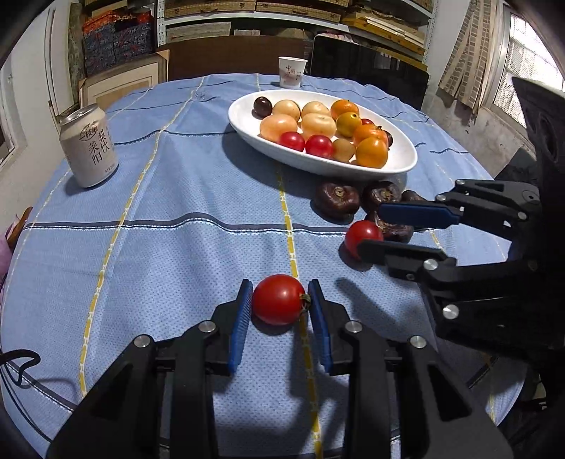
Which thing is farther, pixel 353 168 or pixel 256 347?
pixel 353 168

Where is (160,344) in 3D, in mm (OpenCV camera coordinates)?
(-46, 43, 68)

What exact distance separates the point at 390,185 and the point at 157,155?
0.266 meters

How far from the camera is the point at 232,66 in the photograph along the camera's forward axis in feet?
3.249

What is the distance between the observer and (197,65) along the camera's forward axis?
929 millimetres

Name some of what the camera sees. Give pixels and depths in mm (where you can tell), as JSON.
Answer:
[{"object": "paper cup", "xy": [291, 71], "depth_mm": 427}, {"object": "drink can", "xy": [88, 147]}, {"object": "red cherry tomato", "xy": [279, 299], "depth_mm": 108}, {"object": "white oval plate", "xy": [403, 166]}]

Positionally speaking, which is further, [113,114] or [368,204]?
[113,114]

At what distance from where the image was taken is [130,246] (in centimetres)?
14.5

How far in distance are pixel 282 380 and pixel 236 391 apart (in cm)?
2.7

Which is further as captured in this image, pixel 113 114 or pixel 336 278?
pixel 113 114

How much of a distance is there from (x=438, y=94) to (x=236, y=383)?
2.026 meters

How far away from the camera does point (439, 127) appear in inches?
16.88

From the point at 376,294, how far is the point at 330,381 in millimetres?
71

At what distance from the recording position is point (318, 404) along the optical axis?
3.71 inches

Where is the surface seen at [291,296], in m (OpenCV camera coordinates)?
(0.006, 0.033, 0.110)

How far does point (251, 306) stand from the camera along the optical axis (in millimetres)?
117

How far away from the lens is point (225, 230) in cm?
16.5

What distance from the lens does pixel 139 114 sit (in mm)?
314
